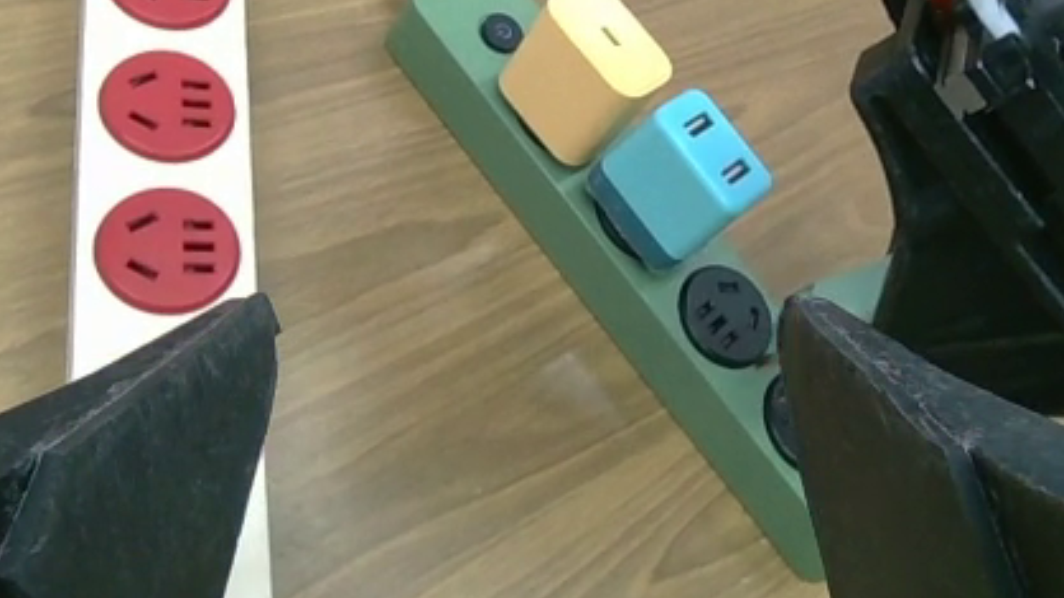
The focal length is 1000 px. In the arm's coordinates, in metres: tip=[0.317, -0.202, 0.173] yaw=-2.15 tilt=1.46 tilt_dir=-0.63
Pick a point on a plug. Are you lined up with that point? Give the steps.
Plug: pixel (579, 75)
Going straight down, the gripper lands at: (306, 547)
Gap right in the picture ≈ 0.051 m
Gap up in the picture ≈ 0.130 m
Picture right, in the arm's axes = (cos(yaw), sin(yaw)) = (cos(-2.15), sin(-2.15)) = (-0.547, -0.837)
Picture up, in the arm's axes = (-sin(yaw), cos(yaw)) = (0.837, -0.547)
Move = gap right × picture right + gap up × picture up = 0.051 × (-0.547, -0.837) + 0.130 × (0.837, -0.547) = (0.081, -0.114) m
Goal = tip + move = (0.317, -0.202) + (0.081, -0.114) = (0.398, -0.316) m
Length of the move = √(0.081² + (-0.114)²) = 0.140 m
Lined up (within 0.02 m)? 0.140 ≥ 0.02, so no
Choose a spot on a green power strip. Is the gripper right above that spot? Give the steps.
Green power strip: pixel (439, 44)
Going straight down, the gripper lands at: (306, 547)
Gap right in the picture ≈ 0.017 m
Gap up in the picture ≈ 0.162 m
Picture right, in the arm's axes = (cos(yaw), sin(yaw)) = (cos(-2.15), sin(-2.15)) = (-0.547, -0.837)
Picture up, in the arm's axes = (-sin(yaw), cos(yaw)) = (0.837, -0.547)
Move = gap right × picture right + gap up × picture up = 0.017 × (-0.547, -0.837) + 0.162 × (0.837, -0.547) = (0.126, -0.103) m
Goal = tip + move = (0.317, -0.202) + (0.126, -0.103) = (0.443, -0.305) m
Length of the move = √(0.126² + (-0.103)²) = 0.163 m
Lined up (within 0.02 m)? 0.163 ≥ 0.02, so no
